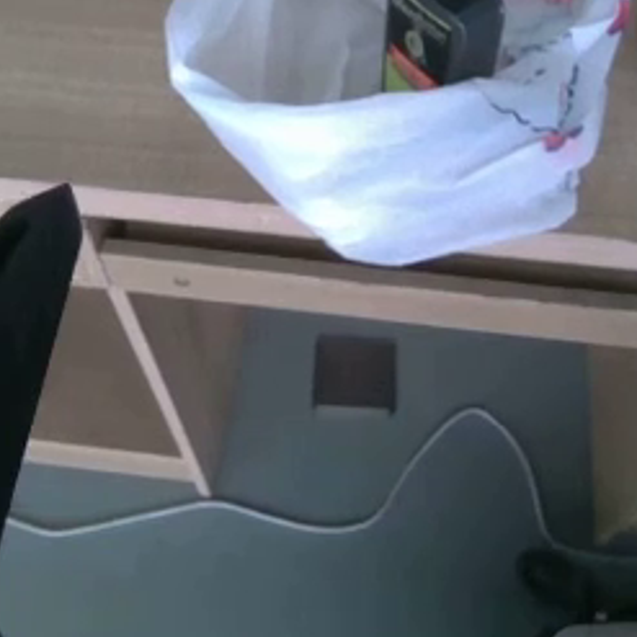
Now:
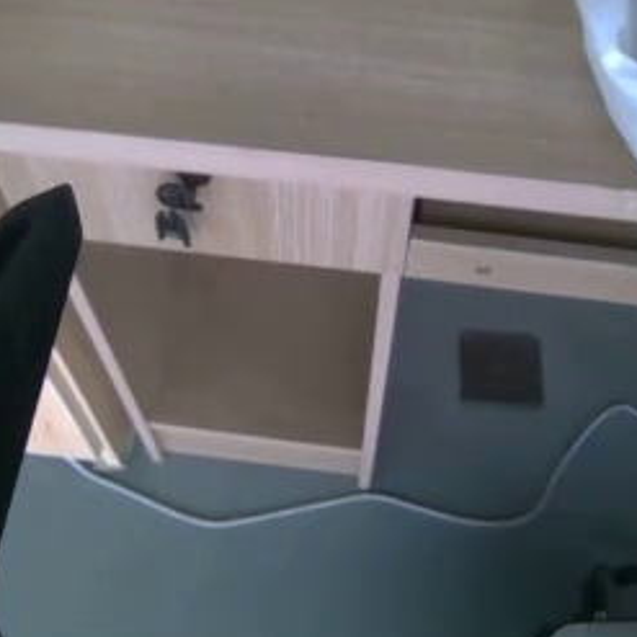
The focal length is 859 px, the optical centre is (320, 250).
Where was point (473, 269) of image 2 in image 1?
[175, 281]
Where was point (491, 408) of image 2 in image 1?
[343, 413]
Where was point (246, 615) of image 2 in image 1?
[77, 623]
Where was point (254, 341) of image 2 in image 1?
[91, 350]
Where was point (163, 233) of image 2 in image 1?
out of view
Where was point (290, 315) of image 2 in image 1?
hidden
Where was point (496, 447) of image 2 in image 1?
[342, 452]
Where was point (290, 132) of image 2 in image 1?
out of view
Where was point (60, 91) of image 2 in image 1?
out of view
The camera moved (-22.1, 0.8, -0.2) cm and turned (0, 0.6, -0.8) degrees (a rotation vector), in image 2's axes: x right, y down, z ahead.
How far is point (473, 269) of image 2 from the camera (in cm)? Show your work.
Match in image 1: (175, 281)
Lens distortion: small
Corrected for the turn = (175, 281) rotated by (0, -0.6, 0.8) degrees = (165, 279)
Parallax in x = 165 - 473 = -308 px
Pixels from centre = 165 - 320 = -155 px
Depth = (focal length * move right - pixels from centre * move ahead) / parallax = (859 * (-22.1) - (-155) * (-0.2)) / (-308) = (-18983.9 - 31) / (-308) = -19014.9 / (-308) = 61.7 cm
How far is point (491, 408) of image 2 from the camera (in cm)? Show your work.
Match in image 1: (343, 413)
Lens distortion: small
Corrected for the turn = (343, 413) rotated by (0, -0.6, 0.8) degrees = (332, 413)
Parallax in x = 332 - 491 = -159 px
Pixels from centre = 332 - 320 = 12 px
Depth = (focal length * move right - pixels from centre * move ahead) / parallax = (859 * (-22.1) - 12 * (-0.2)) / (-159) = (-18983.9 - (-2.4)) / (-159) = -18981.5 / (-159) = 119.4 cm
